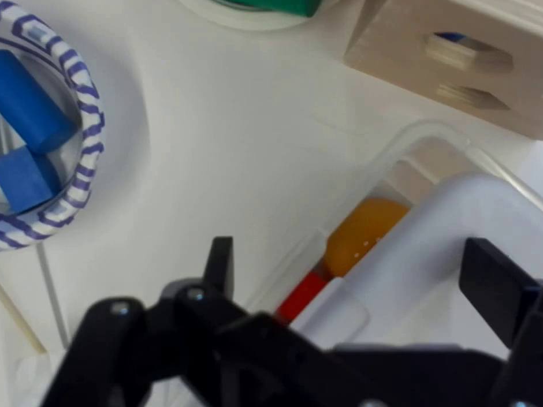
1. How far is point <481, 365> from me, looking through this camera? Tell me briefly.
The depth is 91 mm.
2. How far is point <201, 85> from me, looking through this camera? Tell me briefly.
The depth is 276 mm.
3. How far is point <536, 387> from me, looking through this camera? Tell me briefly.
The depth is 75 mm.
